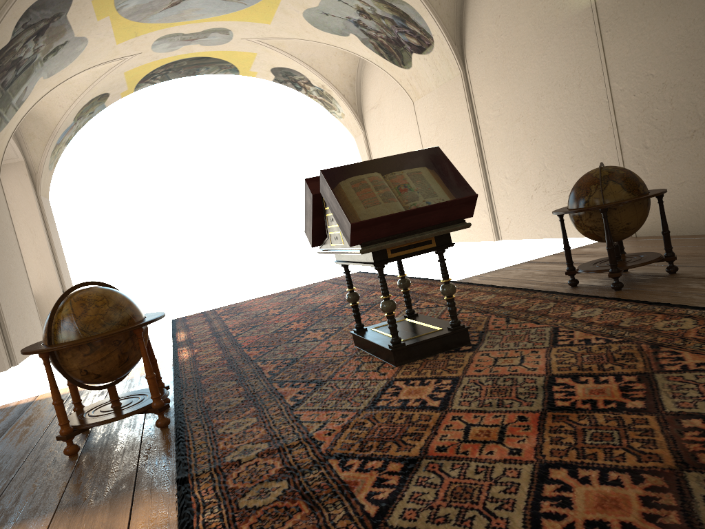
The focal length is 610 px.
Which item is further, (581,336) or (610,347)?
(581,336)

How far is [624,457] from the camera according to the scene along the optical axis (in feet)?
10.1

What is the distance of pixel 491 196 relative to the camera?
15084 mm

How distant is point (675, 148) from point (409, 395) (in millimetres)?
7074

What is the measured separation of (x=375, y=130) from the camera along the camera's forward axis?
2134 centimetres

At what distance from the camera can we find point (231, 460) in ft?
13.9

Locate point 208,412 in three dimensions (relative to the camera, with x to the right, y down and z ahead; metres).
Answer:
(-1.32, 1.25, 5.61)

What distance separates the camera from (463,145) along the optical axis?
1560 centimetres

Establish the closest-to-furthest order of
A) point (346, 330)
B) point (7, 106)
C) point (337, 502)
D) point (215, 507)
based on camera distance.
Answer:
point (337, 502) → point (215, 507) → point (346, 330) → point (7, 106)

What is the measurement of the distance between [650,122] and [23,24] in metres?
11.7

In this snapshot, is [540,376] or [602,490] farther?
[540,376]

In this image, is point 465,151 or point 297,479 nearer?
point 297,479

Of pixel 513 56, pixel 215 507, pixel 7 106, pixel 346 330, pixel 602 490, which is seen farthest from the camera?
pixel 7 106

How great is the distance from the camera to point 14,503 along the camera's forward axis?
177 inches

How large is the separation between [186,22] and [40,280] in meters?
9.08

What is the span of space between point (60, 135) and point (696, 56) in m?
17.8

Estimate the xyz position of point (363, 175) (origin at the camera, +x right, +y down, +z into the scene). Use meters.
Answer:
(0.10, -0.95, 5.71)

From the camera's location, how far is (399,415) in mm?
4430

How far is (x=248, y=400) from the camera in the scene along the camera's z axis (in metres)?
5.72

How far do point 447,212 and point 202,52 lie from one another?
1646cm

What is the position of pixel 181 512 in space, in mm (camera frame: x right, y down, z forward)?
(-1014, 1398, 3617)

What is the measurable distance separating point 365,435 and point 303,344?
367 cm

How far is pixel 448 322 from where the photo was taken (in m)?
6.27
